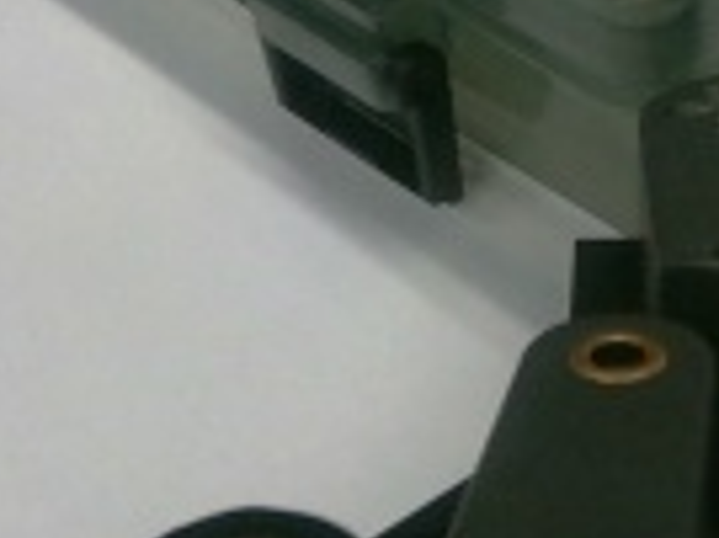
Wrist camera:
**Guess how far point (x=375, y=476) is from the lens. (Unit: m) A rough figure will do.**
roughly 0.12 metres

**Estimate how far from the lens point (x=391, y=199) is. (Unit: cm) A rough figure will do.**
roughly 14 centimetres

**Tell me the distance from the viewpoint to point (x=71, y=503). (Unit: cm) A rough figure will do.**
roughly 13 centimetres

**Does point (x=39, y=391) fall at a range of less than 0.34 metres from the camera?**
yes

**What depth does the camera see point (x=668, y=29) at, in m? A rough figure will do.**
roughly 0.09 metres

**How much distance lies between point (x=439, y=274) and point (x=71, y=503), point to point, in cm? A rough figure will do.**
roughly 4 centimetres

